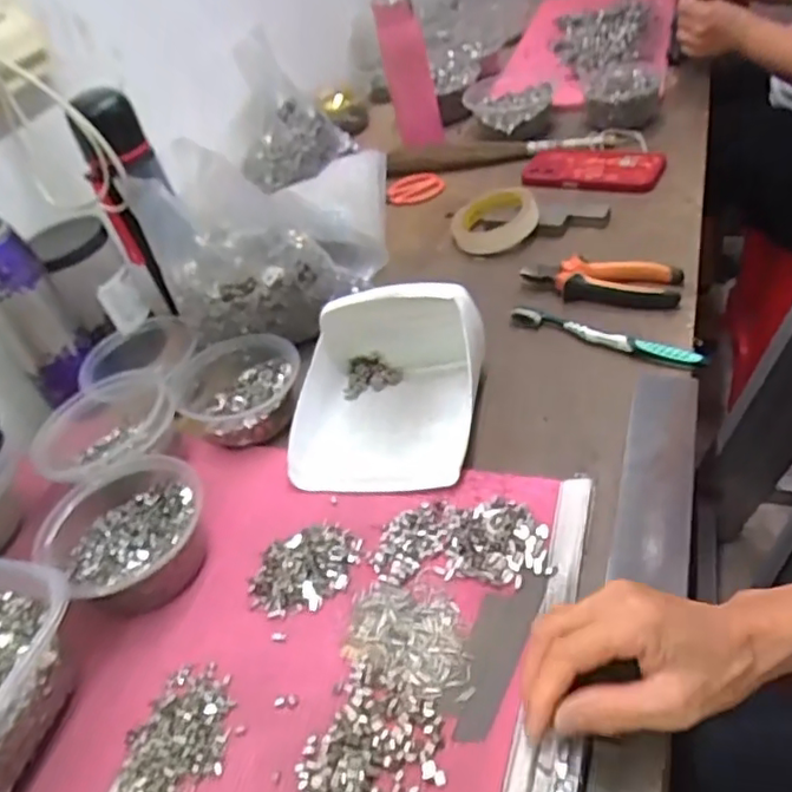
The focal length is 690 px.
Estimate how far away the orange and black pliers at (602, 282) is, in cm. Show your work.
Edge pixels: (520, 273), (682, 286)
Real span parallel to the image plane ≈ 16.0 cm
Span in pixels = sqrt((682 - 520)^2 + (286 - 273)^2) = 163 px
Distance from the camera = focal length * real span / span in pixels = 690 * 16.0 / 163 = 67.7 cm
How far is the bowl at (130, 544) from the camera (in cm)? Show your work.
Edge pixels: (34, 541), (207, 540)
Real span parallel to the image plane ≈ 12.8 cm
Span in pixels = sqrt((207 - 34)^2 + (541 - 540)^2) = 173 px
Distance from the camera = focal length * real span / span in pixels = 690 * 12.8 / 173 = 51.1 cm
